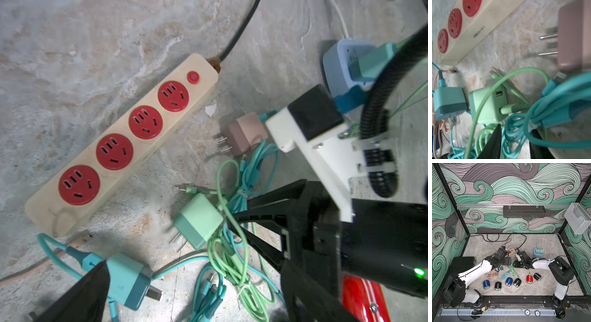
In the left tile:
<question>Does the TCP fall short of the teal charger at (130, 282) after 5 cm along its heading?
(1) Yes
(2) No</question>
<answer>(2)</answer>
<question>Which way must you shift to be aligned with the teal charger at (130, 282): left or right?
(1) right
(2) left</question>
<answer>(2)</answer>
